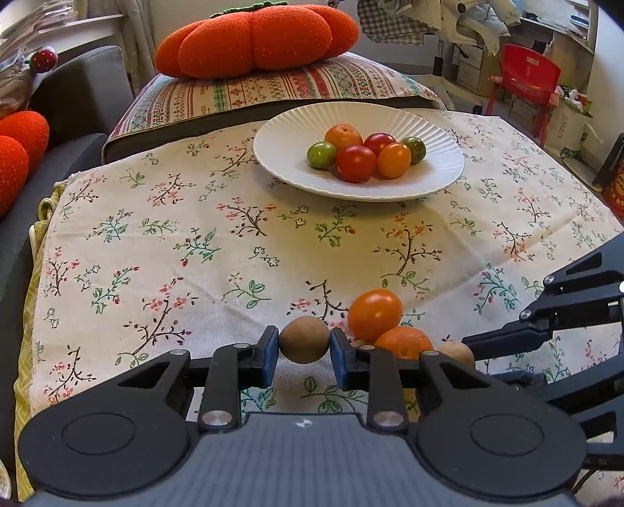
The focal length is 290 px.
Measured from the camera, the white plate @ (281, 156) is 26.6 cm away.
Measured from the camera, the striped cushion @ (254, 94) is 35.8 cm away.
Measured from the camera, the flowered cloth @ (195, 242) is 23.6 cm away.
Measured from the camera, the pumpkin-shaped pillow @ (257, 39) is 31.1 cm away.
Measured from the camera, the small brown fruit @ (304, 340) is 14.4 cm away.
Measured from the camera, the surface at (239, 114) is 35.6 cm away.
Going straight from the small brown fruit @ (304, 340) to the pumpkin-shaped pillow @ (257, 39) covers 39.7 cm.
